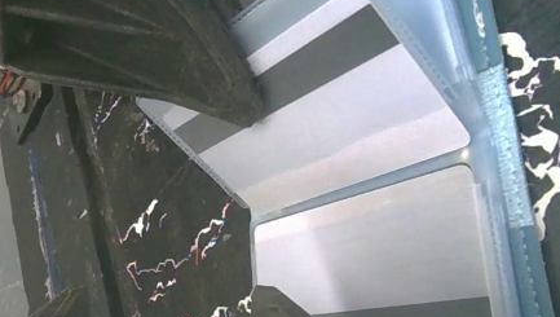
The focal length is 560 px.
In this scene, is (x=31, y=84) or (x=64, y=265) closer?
(x=64, y=265)

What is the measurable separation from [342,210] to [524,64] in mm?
63

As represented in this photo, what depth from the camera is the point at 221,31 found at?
15.9 cm

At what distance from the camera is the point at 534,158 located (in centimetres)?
15.7

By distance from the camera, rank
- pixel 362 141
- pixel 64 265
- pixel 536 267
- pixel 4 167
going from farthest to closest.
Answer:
pixel 4 167 > pixel 64 265 > pixel 362 141 > pixel 536 267

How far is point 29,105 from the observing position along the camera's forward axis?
429 millimetres

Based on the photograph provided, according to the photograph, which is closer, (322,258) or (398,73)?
(398,73)

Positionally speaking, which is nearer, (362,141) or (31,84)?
(362,141)

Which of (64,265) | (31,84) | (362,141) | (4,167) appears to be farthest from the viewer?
(4,167)

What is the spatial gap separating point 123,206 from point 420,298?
19.6cm

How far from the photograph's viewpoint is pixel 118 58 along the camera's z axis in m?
0.169

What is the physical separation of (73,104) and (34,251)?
0.120m

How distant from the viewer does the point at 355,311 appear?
0.178 meters

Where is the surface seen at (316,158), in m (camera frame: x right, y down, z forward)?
(0.011, 0.000, 0.185)

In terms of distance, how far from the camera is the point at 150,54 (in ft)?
0.546

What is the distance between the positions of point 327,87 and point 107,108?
0.208m

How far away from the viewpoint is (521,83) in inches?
6.39

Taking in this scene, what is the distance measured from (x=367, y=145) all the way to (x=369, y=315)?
5.1cm

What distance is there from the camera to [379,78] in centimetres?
16.0

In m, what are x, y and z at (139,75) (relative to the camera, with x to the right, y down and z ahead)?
(-0.044, -0.026, 0.172)

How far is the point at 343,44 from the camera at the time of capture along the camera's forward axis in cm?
15.6

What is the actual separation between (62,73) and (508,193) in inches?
5.09

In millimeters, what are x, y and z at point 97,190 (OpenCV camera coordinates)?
(-114, 19, 338)
